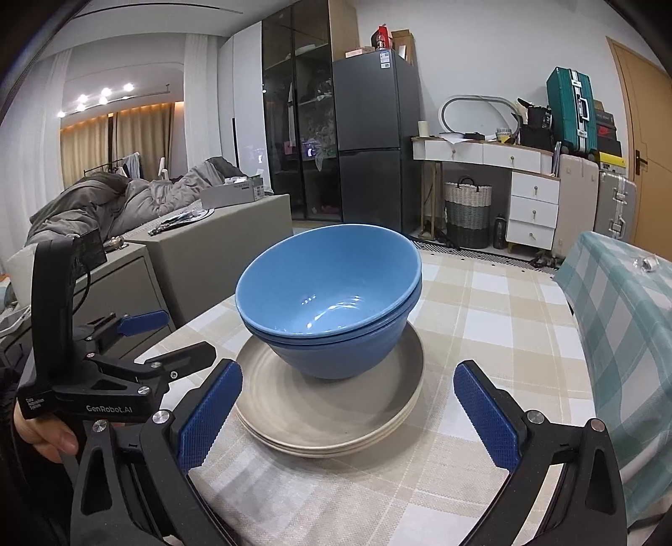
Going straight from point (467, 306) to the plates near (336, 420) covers 0.274 metres.
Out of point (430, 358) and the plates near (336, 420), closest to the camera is the plates near (336, 420).
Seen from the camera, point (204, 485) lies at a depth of 0.151 metres.
